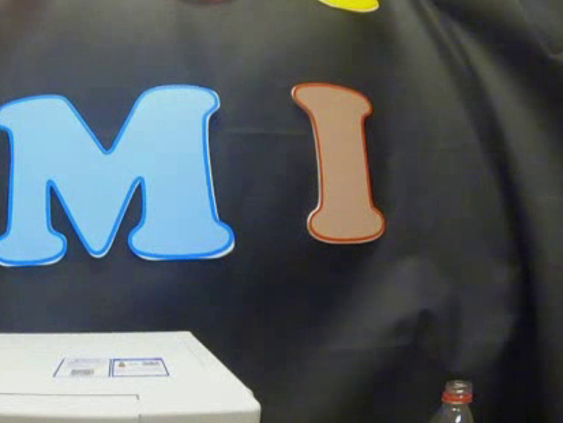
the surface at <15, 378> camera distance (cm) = 22.5
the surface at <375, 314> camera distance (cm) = 66.2
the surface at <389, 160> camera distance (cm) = 74.2
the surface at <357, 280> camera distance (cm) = 67.3
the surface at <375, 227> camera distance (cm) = 70.4
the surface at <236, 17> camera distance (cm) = 74.2
